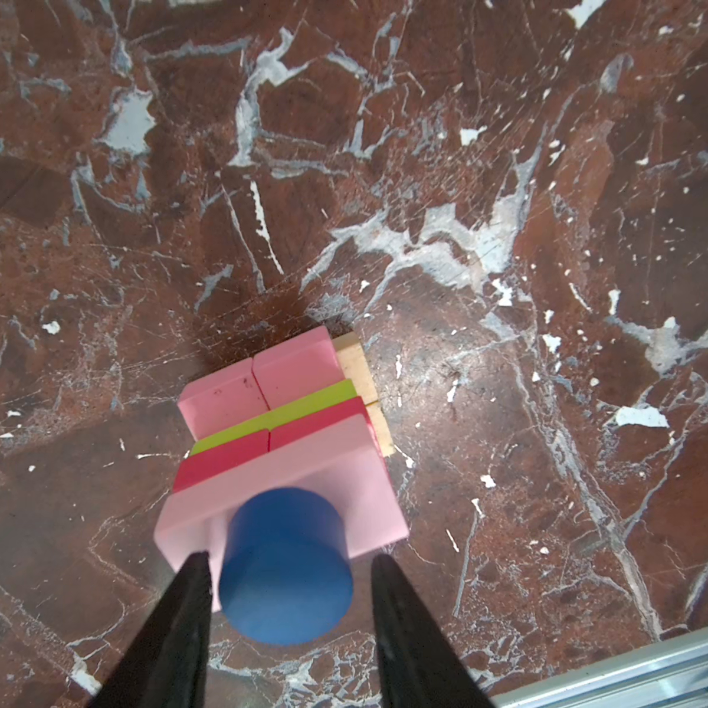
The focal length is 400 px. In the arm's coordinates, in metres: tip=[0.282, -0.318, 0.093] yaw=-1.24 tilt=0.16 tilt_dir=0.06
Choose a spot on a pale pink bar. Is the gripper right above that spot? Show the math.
Pale pink bar: pixel (222, 399)
Where the gripper would land: (293, 583)
Offset right in the image ≈ -0.022 m
Offset up in the image ≈ 0.020 m
Image right, in the arm's axes = (cos(yaw), sin(yaw)) = (cos(-1.24), sin(-1.24)) = (0.325, -0.946)
Image up, in the arm's axes = (-sin(yaw), cos(yaw)) = (0.946, 0.325)
Move = offset right × image right + offset up × image up = -0.022 × (0.325, -0.946) + 0.020 × (0.946, 0.325) = (0.012, 0.027) m
Goal = tip + move = (0.282, -0.318) + (0.012, 0.027) = (0.294, -0.291) m
Distance to move = √(0.012² + 0.027²) = 0.030 m
Lined up (within 0.02 m)? 0.030 ≥ 0.02, so no
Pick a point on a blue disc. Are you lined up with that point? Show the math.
Blue disc: pixel (285, 571)
Where the gripper would land: (293, 583)
Offset right in the image ≈ -0.002 m
Offset up in the image ≈ 0.010 m
Image right, in the arm's axes = (cos(yaw), sin(yaw)) = (cos(-1.24), sin(-1.24)) = (0.325, -0.946)
Image up, in the arm's axes = (-sin(yaw), cos(yaw)) = (0.946, 0.325)
Move = offset right × image right + offset up × image up = -0.002 × (0.325, -0.946) + 0.010 × (0.946, 0.325) = (0.009, 0.005) m
Goal = tip + move = (0.282, -0.318) + (0.009, 0.005) = (0.291, -0.313) m
Distance to move = √(0.009² + 0.005²) = 0.010 m
Lined up (within 0.02 m)? 0.010 < 0.02, so yes
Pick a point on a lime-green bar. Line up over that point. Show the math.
Lime-green bar: pixel (340, 392)
Where the gripper would land: (293, 583)
Offset right in the image ≈ 0.017 m
Offset up in the image ≈ 0.026 m
Image right, in the arm's axes = (cos(yaw), sin(yaw)) = (cos(-1.24), sin(-1.24)) = (0.325, -0.946)
Image up, in the arm's axes = (-sin(yaw), cos(yaw)) = (0.946, 0.325)
Move = offset right × image right + offset up × image up = 0.017 × (0.325, -0.946) + 0.026 × (0.946, 0.325) = (0.030, -0.008) m
Goal = tip + move = (0.282, -0.318) + (0.030, -0.008) = (0.312, -0.326) m
Distance to move = √(0.030² + (-0.008)²) = 0.031 m
Already lined up (within 0.02 m)? 0.031 ≥ 0.02, so no
